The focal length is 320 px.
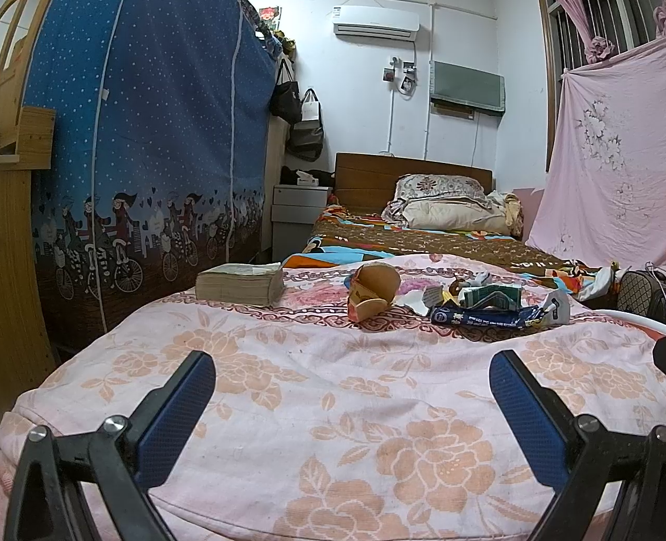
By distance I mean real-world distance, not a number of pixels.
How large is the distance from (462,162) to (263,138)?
1.813m

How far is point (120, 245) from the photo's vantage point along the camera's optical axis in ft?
2.290

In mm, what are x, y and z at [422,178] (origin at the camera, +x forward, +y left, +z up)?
(2380, -695, 722)

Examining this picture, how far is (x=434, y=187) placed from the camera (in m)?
2.288

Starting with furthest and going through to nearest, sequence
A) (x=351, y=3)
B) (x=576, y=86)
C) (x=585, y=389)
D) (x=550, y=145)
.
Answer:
(x=351, y=3) → (x=550, y=145) → (x=576, y=86) → (x=585, y=389)

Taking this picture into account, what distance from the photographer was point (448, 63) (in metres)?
2.361

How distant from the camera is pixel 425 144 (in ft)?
8.665

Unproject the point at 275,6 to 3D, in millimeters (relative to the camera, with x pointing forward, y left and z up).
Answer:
(2363, 615, 2627)

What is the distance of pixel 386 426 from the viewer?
0.525 ft

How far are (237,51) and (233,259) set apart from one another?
3.283 feet

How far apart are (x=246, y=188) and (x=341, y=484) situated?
1.615 metres

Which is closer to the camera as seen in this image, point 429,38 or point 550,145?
point 550,145

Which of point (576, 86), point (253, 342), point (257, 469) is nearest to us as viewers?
point (257, 469)

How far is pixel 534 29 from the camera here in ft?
5.327

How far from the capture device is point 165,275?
0.905m

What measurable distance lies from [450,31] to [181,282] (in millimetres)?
3149

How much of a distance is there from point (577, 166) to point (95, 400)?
2.137 metres

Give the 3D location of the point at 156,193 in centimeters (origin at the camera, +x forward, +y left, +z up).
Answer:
(82.4, 52.1, 22.2)

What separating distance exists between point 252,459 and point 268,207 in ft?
7.273

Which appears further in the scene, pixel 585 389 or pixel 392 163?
pixel 392 163

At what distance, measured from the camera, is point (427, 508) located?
10.6 centimetres

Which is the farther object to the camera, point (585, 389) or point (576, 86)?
point (576, 86)

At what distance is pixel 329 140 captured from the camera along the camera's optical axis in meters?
2.695
